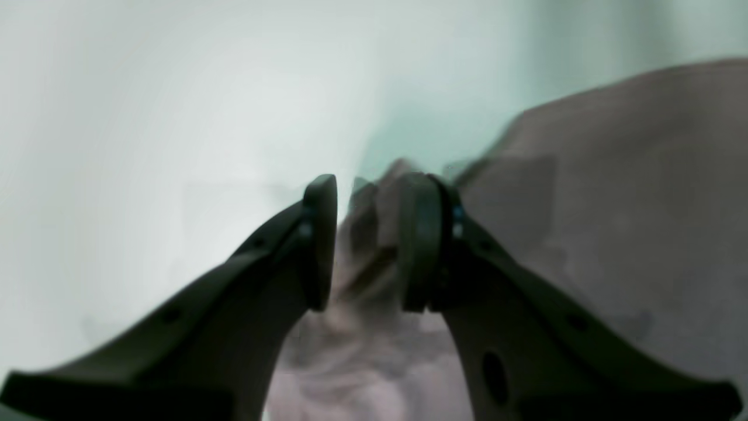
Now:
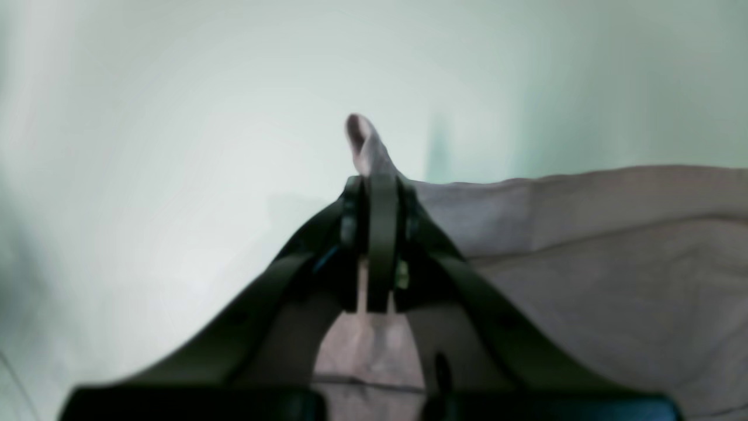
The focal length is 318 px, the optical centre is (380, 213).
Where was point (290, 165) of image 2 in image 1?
[214, 244]
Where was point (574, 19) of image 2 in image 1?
out of view
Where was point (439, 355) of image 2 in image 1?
on the gripper
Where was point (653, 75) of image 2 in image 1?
out of view
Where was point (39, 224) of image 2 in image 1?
out of view
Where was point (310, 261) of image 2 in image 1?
on the gripper
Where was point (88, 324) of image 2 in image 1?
out of view
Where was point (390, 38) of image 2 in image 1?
out of view
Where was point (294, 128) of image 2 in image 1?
[199, 188]
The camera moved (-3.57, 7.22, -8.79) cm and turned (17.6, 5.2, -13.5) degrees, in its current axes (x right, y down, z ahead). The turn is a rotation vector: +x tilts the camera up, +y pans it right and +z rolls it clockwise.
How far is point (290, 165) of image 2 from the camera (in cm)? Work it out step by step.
Match in image 1: (214, 244)
Lens distortion: small
Corrected for the turn = (214, 244) rotated by (-17.6, -5.2, 13.5) degrees = (148, 303)
Shift in x = 148 - 290 = -142 px
Pixels from centre = 148 - 380 = -232 px
Depth = (focal length * move right - pixels from centre * move ahead) / shift = (318 * (-3.57) - (-232) * (-8.79)) / (-142) = (-1135.26 - 2039.28) / (-142) = -3174.54 / (-142) = 22.4 cm
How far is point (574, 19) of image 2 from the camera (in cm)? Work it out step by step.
Match in image 1: out of view, so can't triangulate
Estimated depth: about 25.7 cm
